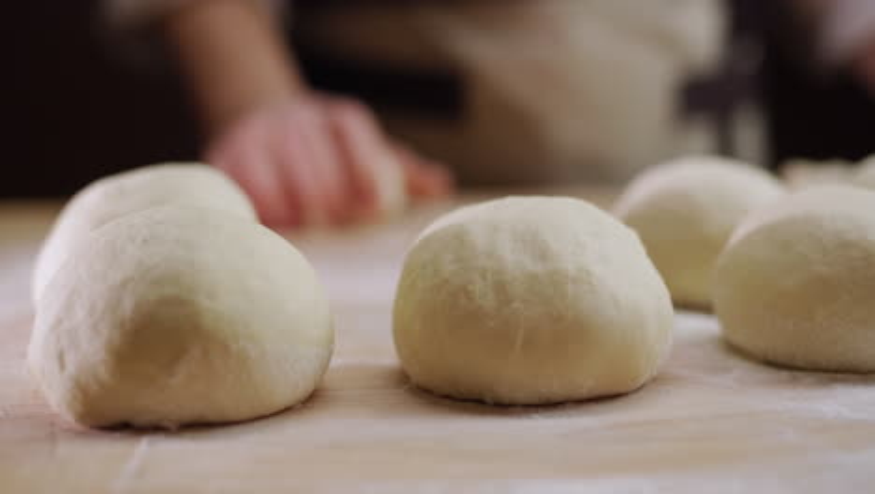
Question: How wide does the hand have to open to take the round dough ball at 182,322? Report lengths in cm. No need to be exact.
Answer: 10 centimeters

